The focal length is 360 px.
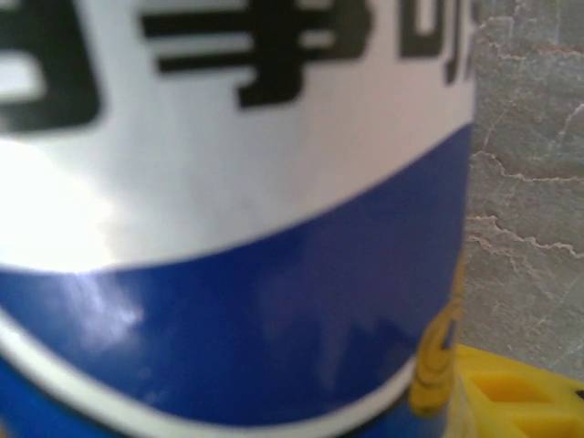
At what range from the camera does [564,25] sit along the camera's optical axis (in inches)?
2.68

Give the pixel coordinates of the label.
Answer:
(238, 229)

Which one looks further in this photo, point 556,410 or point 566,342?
point 566,342

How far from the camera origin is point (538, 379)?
0.068 metres

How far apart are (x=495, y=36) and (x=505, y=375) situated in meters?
0.066

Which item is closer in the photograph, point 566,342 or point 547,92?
point 547,92

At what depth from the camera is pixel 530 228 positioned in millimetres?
82

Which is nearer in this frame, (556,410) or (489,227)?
(556,410)

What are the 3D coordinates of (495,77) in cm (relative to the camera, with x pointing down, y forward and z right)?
(-2.8, 7.1, 4.0)

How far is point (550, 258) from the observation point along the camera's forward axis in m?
0.085

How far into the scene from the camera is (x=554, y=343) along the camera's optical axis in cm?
9.3

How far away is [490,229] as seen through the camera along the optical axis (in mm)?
83

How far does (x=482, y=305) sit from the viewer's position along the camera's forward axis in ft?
0.294

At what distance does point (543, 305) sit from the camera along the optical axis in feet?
0.294

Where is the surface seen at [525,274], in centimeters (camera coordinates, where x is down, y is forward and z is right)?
(1.4, 8.7, 5.6)

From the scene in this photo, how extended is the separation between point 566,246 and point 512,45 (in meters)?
0.049

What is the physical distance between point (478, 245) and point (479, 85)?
1.43 inches
